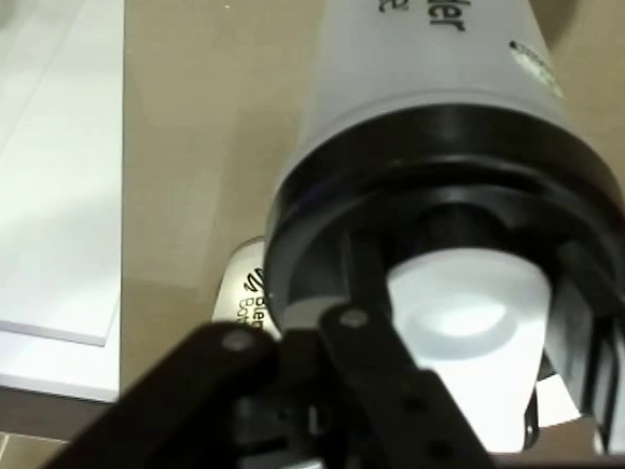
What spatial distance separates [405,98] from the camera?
0.18m

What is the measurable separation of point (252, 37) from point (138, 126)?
8.9 cm

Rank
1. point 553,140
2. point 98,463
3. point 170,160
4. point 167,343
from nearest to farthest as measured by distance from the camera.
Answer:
point 98,463 → point 553,140 → point 170,160 → point 167,343

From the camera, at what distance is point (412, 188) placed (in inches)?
6.35

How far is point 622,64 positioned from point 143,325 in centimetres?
35.5

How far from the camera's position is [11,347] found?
750 mm

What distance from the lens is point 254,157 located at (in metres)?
0.44

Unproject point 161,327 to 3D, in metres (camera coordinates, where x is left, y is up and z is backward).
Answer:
(0.106, -0.065, -0.559)

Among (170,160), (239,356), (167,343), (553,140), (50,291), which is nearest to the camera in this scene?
(239,356)

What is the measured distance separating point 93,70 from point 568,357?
1036mm

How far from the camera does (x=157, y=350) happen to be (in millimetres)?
580

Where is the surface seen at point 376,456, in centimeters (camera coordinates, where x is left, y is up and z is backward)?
(-0.7, -2.5, -9.1)

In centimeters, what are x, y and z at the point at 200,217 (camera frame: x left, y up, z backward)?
(6.7, 1.1, -47.6)

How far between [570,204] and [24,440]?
63.8 cm

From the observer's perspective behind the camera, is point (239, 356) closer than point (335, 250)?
Yes

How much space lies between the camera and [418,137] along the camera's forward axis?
16.7 cm

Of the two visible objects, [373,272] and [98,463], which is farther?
[373,272]

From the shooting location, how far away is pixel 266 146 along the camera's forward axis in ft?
1.41

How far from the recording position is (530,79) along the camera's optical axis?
7.68 inches

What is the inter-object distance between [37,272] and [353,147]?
2.337ft

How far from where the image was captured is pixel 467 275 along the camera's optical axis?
6.29 inches

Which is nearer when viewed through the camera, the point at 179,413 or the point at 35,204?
the point at 179,413

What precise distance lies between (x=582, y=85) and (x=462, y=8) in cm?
18.9
